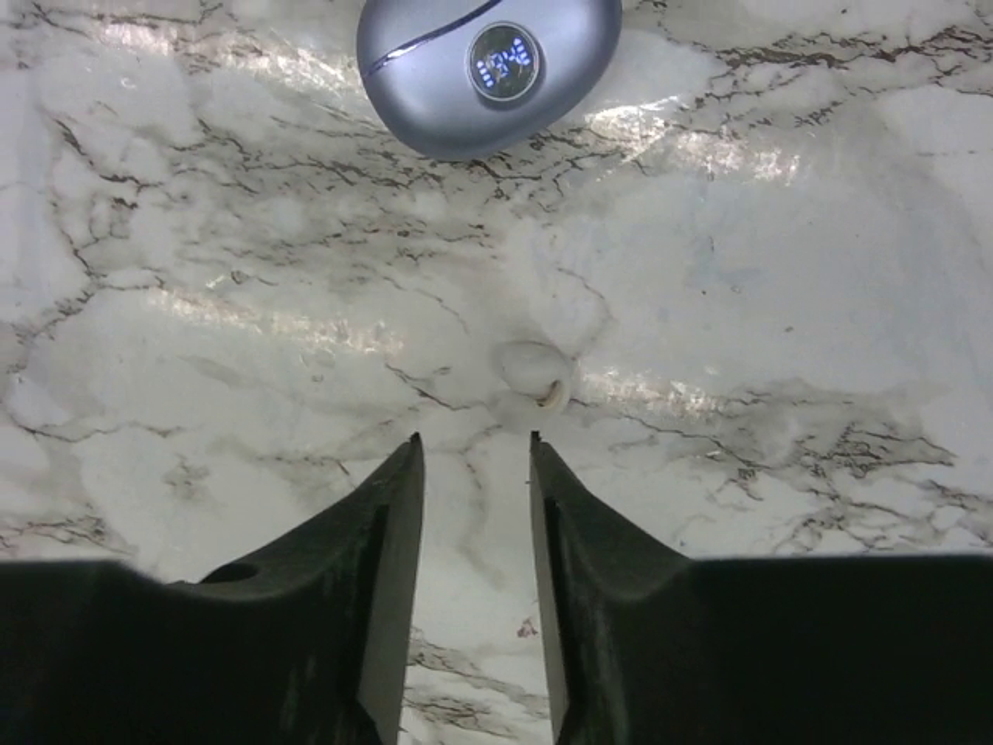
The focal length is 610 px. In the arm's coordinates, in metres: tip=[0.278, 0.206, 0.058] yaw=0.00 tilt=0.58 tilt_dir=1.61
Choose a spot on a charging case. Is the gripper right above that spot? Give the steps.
Charging case: at (463, 76)
Spot straight below the gripper: (484, 397)
Gap right in the image ≈ -0.002 m
Gap up in the image ≈ 0.087 m
Image right, in the arm's axes = (cos(yaw), sin(yaw)) = (cos(0.00), sin(0.00)) = (1.000, 0.000)
Image up, in the arm's axes = (-sin(yaw), cos(yaw)) = (0.000, 1.000)
Move = gap right × image right + gap up × image up = -0.002 × (1.000, 0.000) + 0.087 × (0.000, 1.000) = (-0.002, 0.087) m
Goal = tip + move = (0.278, 0.206) + (-0.002, 0.087) = (0.276, 0.293) m
Length of the move = √((-0.002)² + 0.087²) = 0.087 m
Lined up (within 0.02 m)? 0.087 ≥ 0.02, so no
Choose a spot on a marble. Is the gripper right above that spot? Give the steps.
Marble: at (253, 294)
Spot straight below the gripper: (484, 397)
Gap right in the image ≈ -0.069 m
Gap up in the image ≈ 0.033 m
Image right, in the arm's axes = (cos(yaw), sin(yaw)) = (cos(0.00), sin(0.00)) = (1.000, 0.000)
Image up, in the arm's axes = (-sin(yaw), cos(yaw)) = (0.000, 1.000)
Move = gap right × image right + gap up × image up = -0.069 × (1.000, 0.000) + 0.033 × (0.000, 1.000) = (-0.069, 0.033) m
Goal = tip + move = (0.278, 0.206) + (-0.069, 0.033) = (0.209, 0.239) m
Length of the move = √((-0.069)² + 0.033²) = 0.076 m
Lined up (within 0.02 m)? 0.076 ≥ 0.02, so no
